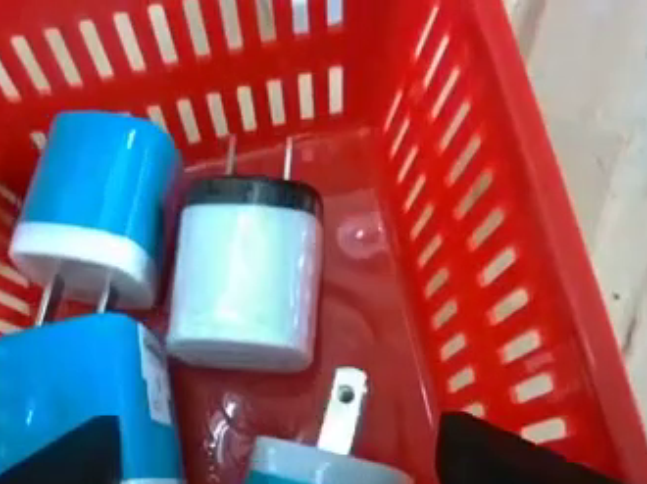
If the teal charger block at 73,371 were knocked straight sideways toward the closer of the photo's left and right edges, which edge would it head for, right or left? Left.
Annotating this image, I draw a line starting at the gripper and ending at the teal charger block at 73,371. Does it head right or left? Left.
